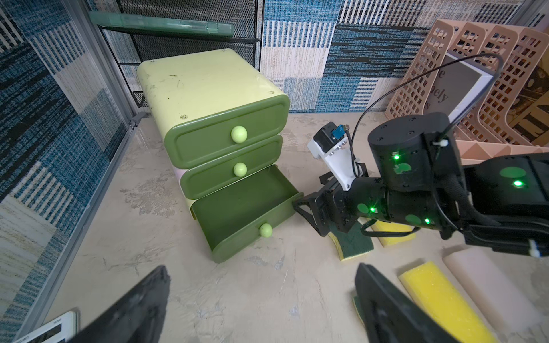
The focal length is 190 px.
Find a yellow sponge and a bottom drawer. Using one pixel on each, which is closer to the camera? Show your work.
Yellow sponge: at (433, 293), depth ≈ 32.0 cm
Bottom drawer: at (231, 212), depth ≈ 39.5 cm
Depths: 32.0 < 39.5
Answer: yellow sponge
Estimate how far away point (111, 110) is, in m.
0.550
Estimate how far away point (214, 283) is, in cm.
32.6
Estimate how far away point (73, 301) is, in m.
0.302
